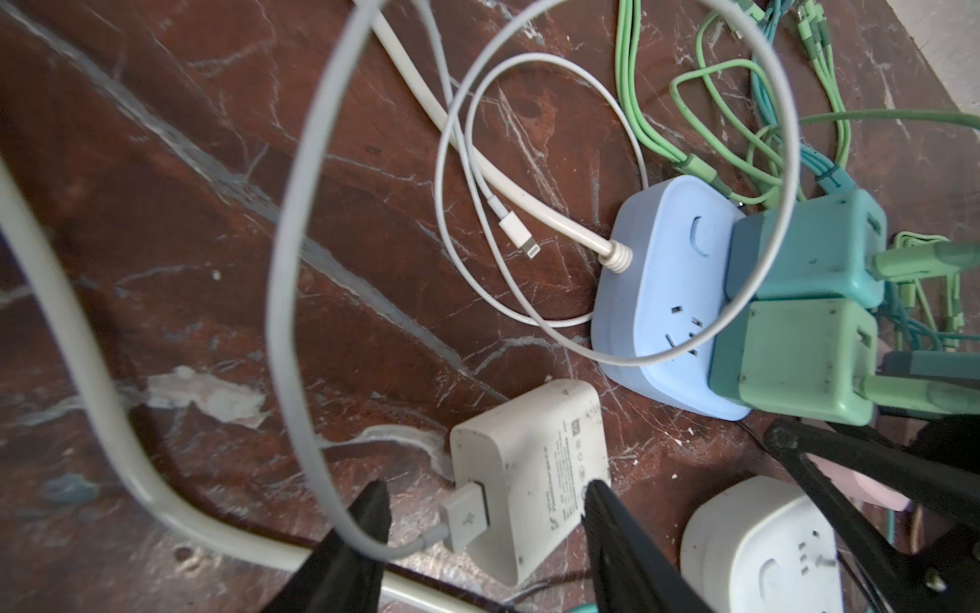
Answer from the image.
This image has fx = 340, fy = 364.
### If you ran np.flipud on the photo, which side would the teal plug located at (805, 249) appear on, right or left?
right

### If I stand where the camera is, which way do I move my hand to go from the white adapter located at (535, 466) to the green plug located at (795, 360), right or left?
right

### With a barrier placed midway between the teal plug located at (805, 249) and the white adapter located at (535, 466), which side of it in the image, right or left, would the arm reach to grab the teal plug located at (805, 249)?
right

### If the picture were flipped upside down, would the white adapter located at (535, 466) be above the teal plug located at (805, 249)?
yes

